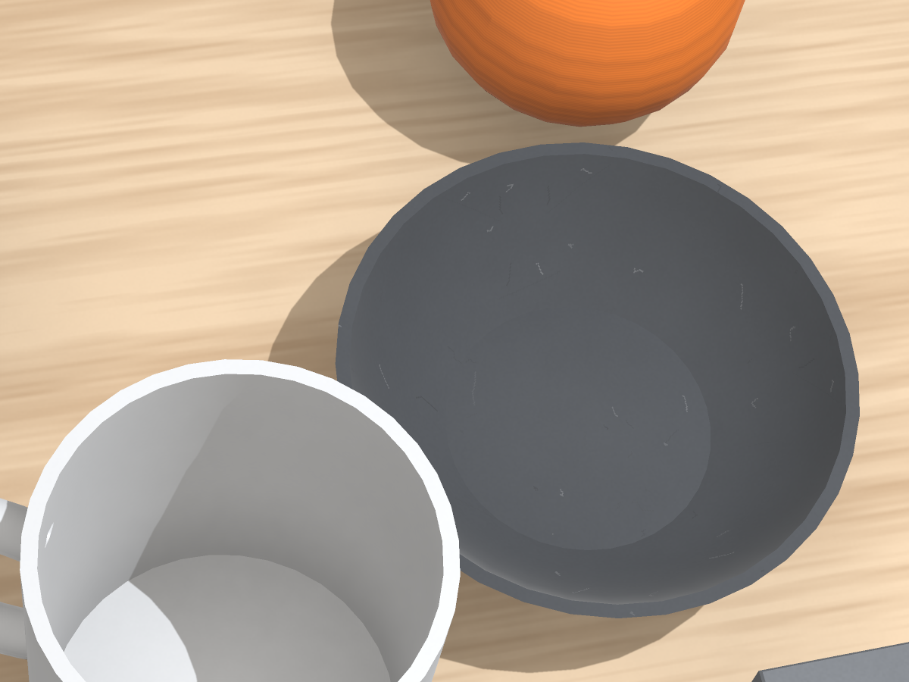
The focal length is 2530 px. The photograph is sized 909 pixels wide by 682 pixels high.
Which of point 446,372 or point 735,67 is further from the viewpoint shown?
point 735,67

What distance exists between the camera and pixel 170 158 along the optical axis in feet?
1.933

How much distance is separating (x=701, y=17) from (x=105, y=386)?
0.510 feet

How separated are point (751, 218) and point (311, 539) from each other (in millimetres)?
124

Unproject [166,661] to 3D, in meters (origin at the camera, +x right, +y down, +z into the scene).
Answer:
(-0.060, 0.067, 0.529)

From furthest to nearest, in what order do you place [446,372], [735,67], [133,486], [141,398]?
1. [735,67]
2. [446,372]
3. [133,486]
4. [141,398]

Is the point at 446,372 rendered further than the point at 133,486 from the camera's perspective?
Yes

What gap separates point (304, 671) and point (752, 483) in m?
0.107

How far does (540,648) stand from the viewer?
1.786 ft

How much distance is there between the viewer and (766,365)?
0.566 m

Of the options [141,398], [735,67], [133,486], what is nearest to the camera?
[141,398]

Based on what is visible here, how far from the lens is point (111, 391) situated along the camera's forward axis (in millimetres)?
560

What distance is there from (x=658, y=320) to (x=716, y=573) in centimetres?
7.1

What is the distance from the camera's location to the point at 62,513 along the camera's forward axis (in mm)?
468

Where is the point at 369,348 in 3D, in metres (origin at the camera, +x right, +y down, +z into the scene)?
(-0.018, 0.002, 0.546)

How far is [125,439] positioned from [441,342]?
11.3 centimetres

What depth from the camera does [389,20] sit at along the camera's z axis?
61.4cm

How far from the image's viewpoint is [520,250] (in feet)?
1.884

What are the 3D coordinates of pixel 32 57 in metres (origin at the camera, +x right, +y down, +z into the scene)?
(-0.100, -0.067, 0.597)

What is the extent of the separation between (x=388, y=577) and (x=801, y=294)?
0.119 m

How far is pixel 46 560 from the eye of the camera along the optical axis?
46.7 centimetres

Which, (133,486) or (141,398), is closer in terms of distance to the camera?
(141,398)

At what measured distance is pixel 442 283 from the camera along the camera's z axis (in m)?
0.566
